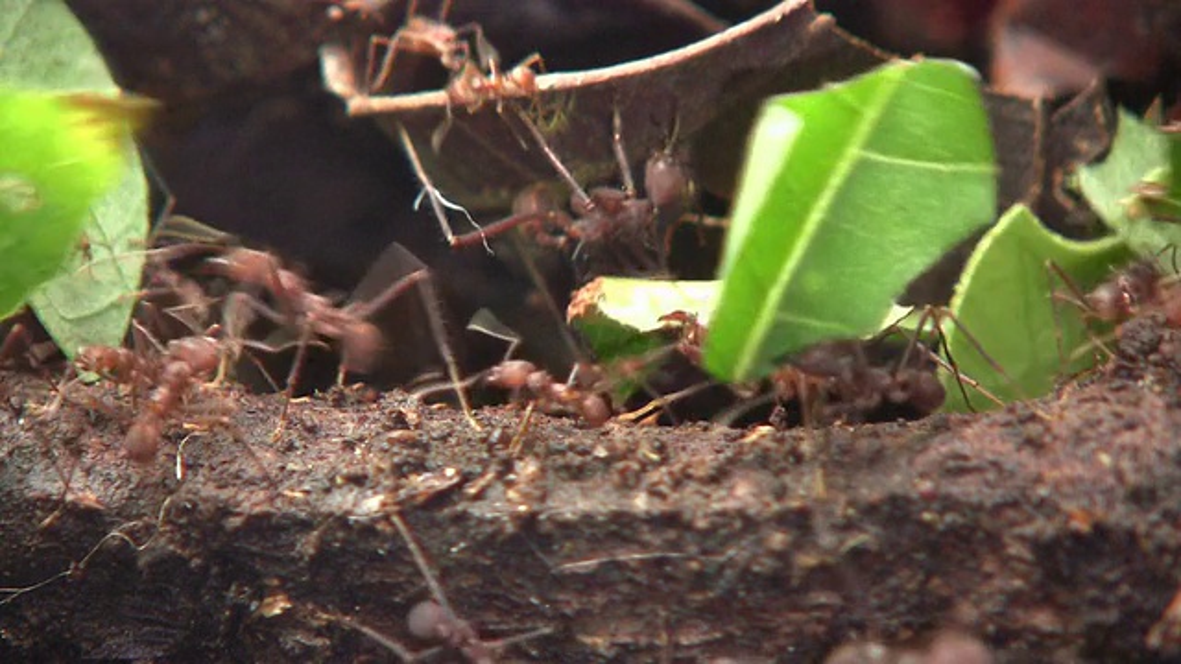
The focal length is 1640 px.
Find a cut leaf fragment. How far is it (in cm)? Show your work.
Pixel: (849, 209)
Opposite edges: (709, 367), (967, 69)
Size in the image = √((967 − 709)² + (367 − 69)²) = 394 px
Actual size ≈ 1.4 cm
Distance from the camera = focal length × actual size ÷ size in the image = 1640 × 1.4 ÷ 394 = 5.8 cm
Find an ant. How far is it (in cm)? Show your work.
Pixel: (329, 314)
Opposite edges: (205, 264), (453, 353)
Size in the image = √((453 − 205)² + (353 − 264)²) = 263 px
Actual size ≈ 1.2 cm
Distance from the camera = focal length × actual size ÷ size in the image = 1640 × 1.2 ÷ 263 = 7.5 cm
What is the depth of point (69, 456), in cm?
6.5
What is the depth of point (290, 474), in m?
0.062
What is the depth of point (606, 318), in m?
0.069
